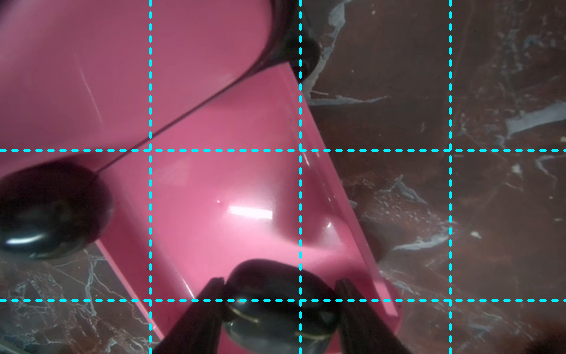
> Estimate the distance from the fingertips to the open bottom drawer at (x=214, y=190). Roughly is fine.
The open bottom drawer at (x=214, y=190) is 8 centimeters away.
